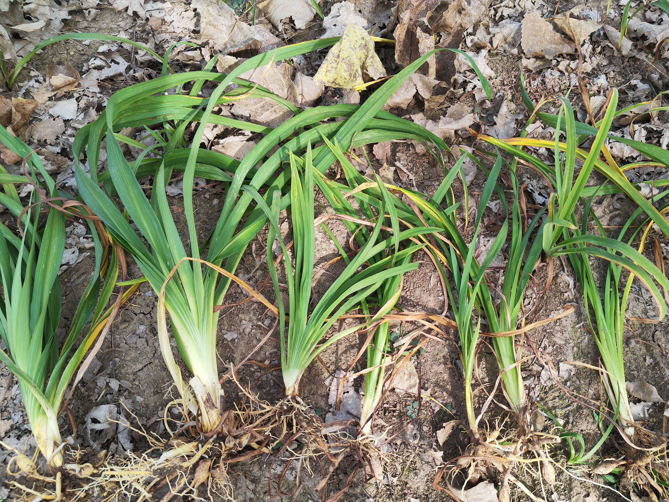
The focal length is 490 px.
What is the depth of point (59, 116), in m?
0.639
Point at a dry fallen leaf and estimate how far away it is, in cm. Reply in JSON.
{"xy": [350, 60], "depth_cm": 60.7}
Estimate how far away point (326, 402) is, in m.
0.570
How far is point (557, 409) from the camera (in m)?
0.556
